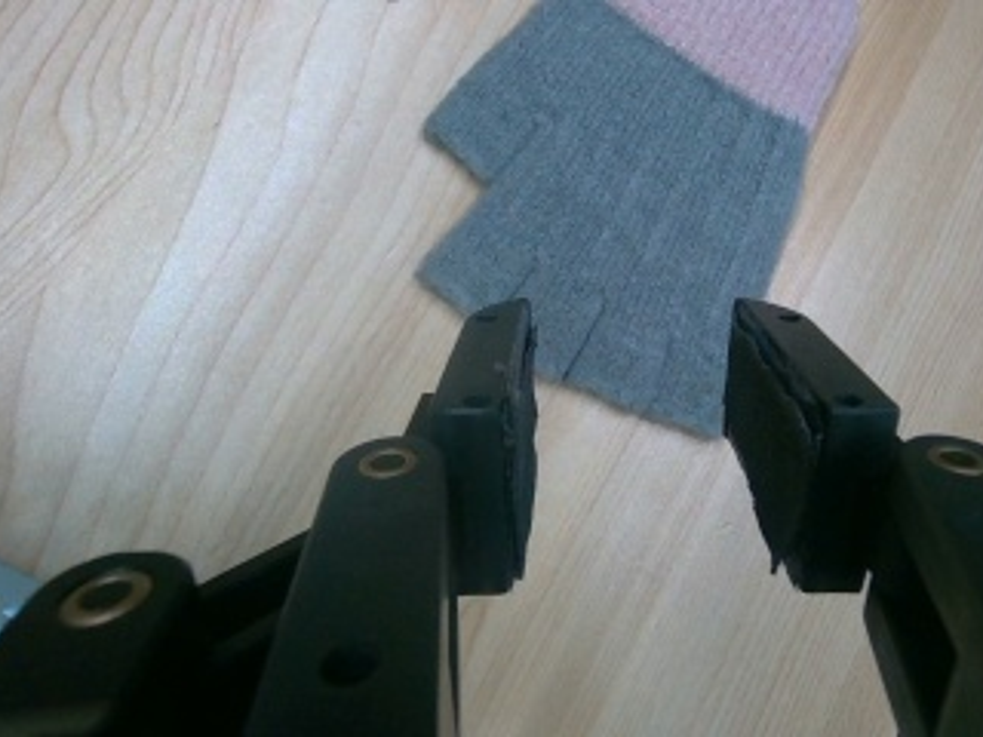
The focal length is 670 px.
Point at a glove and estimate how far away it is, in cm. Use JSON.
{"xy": [628, 121], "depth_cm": 19.5}
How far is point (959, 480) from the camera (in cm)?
6.9
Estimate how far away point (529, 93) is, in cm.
19.0
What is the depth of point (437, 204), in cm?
18.7
